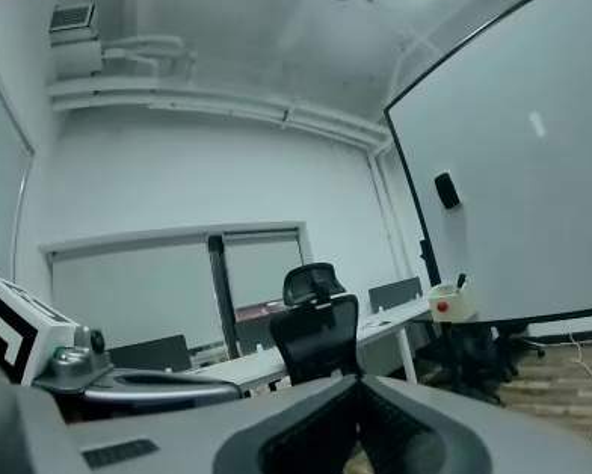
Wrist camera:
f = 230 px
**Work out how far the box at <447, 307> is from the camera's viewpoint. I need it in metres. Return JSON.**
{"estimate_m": 0.523}

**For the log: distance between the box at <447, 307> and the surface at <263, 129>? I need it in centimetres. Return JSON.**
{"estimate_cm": 241.6}

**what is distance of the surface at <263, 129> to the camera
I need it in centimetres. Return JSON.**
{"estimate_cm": 238.5}

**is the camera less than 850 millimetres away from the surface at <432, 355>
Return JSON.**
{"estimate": false}

